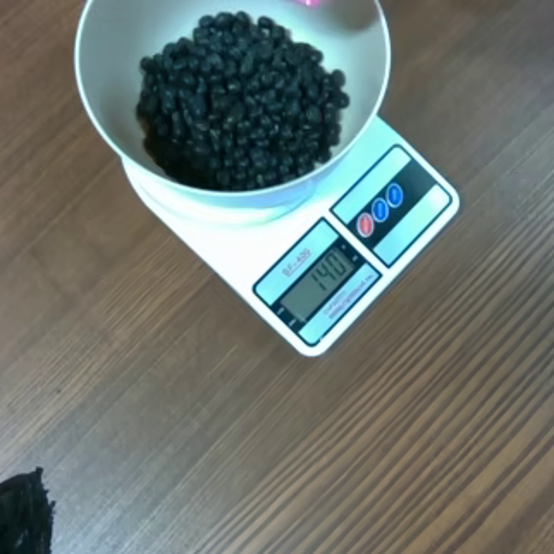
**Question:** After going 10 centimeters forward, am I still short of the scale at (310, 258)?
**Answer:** yes

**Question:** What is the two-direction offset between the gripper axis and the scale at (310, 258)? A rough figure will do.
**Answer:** left by 1 centimeter / down by 6 centimeters

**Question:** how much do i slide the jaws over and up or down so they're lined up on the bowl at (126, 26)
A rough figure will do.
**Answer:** left by 11 centimeters / up by 8 centimeters

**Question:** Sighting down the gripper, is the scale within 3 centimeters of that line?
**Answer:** no

